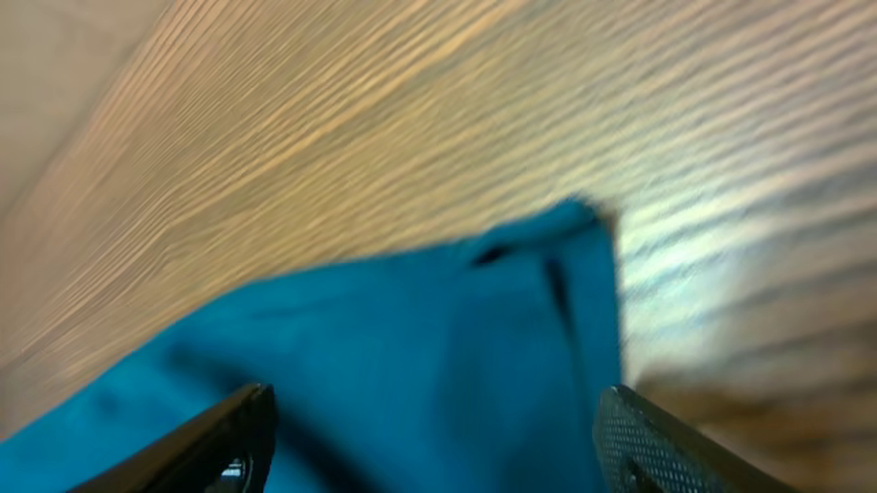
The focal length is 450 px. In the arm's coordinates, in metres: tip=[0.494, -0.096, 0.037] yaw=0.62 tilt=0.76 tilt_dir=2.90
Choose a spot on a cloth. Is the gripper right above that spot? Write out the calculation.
Cloth: pixel (433, 351)
Going straight down, the gripper lands at: (512, 378)
Error right in the picture ≈ -0.028 m
Error up in the picture ≈ 0.007 m
Picture right, in the arm's axes = (cos(yaw), sin(yaw)) = (cos(0.62), sin(0.62)) = (0.814, 0.581)
Picture up, in the arm's axes = (-sin(yaw), cos(yaw)) = (-0.581, 0.814)
Move = error right × picture right + error up × picture up = -0.028 × (0.814, 0.581) + 0.007 × (-0.581, 0.814) = (-0.027, -0.011) m
New position = tip + move = (0.494, -0.096) + (-0.027, -0.011) = (0.467, -0.107) m
Distance to move = √((-0.027)² + (-0.011)²) = 0.029 m
Lined up (within 0.02 m)? 0.029 ≥ 0.02, so no
